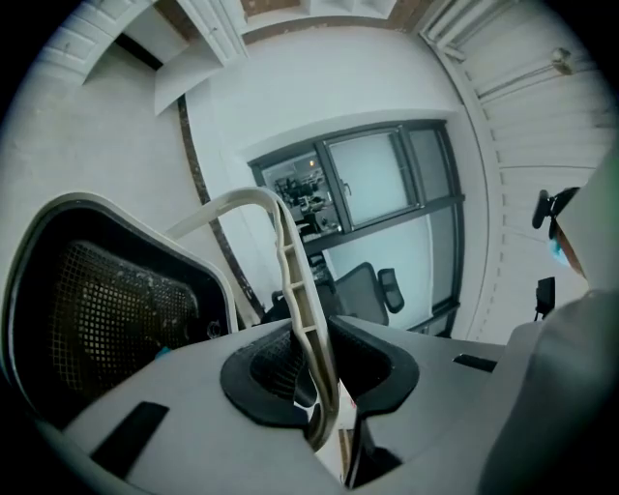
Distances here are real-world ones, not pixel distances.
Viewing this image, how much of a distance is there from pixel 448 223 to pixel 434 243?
1.022 ft

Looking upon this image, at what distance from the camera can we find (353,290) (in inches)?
35.93

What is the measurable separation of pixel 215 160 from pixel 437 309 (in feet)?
10.096

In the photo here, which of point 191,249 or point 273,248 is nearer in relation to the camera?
point 191,249

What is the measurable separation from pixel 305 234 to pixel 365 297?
77.6cm

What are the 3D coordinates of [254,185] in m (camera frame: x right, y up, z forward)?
(-0.475, 0.521, 1.108)

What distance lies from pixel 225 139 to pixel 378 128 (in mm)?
1221

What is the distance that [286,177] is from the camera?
4.156 feet

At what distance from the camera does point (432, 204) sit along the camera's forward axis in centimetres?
118.5

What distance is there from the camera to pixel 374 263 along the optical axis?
4.664 ft

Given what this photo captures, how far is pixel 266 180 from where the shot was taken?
126.4 cm

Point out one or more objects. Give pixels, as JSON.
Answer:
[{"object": "pale ribbed handle", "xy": [290, 261]}]

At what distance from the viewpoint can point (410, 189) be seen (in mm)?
1211

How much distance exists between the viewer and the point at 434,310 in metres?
1.690

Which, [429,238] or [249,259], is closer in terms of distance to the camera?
[249,259]

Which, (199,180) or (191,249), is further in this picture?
(199,180)

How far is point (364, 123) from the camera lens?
0.932 m

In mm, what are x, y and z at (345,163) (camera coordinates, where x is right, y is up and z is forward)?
(294, 742, 1165)
